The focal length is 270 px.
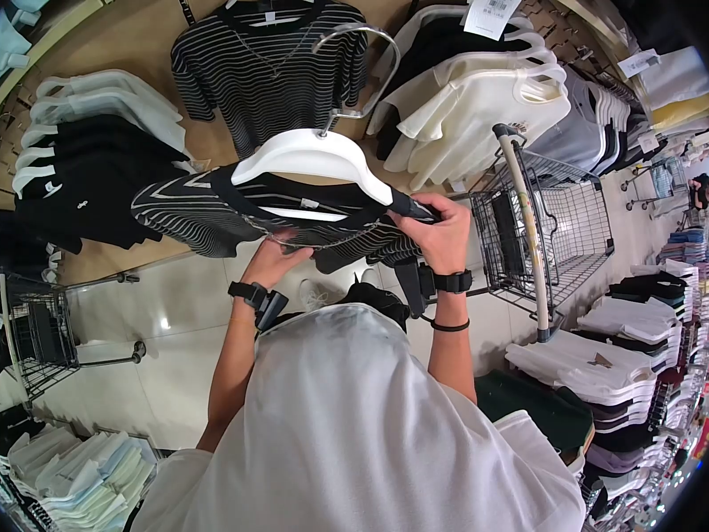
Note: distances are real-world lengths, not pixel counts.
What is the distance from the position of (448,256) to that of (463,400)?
0.17 metres

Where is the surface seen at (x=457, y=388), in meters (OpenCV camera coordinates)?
(0.151, 0.176, 0.345)

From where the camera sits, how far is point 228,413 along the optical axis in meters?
0.29

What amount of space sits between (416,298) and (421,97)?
55.4 centimetres

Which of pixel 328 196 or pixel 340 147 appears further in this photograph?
pixel 328 196

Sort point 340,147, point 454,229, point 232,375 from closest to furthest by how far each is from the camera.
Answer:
point 340,147 → point 454,229 → point 232,375

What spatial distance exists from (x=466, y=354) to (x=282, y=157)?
0.34 m

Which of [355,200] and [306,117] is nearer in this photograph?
[355,200]

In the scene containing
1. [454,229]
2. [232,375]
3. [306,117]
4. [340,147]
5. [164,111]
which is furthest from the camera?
[306,117]

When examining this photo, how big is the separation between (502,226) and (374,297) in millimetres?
572

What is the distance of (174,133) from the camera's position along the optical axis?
0.58 metres

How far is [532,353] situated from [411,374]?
1090mm

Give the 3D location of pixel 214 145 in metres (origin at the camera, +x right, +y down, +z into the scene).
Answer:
(-0.535, -0.467, 0.876)

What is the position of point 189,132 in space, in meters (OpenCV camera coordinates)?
(-0.590, -0.487, 0.769)

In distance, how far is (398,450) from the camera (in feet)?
0.62

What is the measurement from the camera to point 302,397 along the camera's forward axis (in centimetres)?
26.3

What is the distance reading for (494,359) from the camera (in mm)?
1516

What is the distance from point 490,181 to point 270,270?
2.723ft

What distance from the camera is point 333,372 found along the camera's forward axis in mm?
295

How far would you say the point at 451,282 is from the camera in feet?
1.03

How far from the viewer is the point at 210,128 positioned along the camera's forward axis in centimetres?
81.5

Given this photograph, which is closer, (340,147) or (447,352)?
(340,147)

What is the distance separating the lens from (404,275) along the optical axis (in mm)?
332
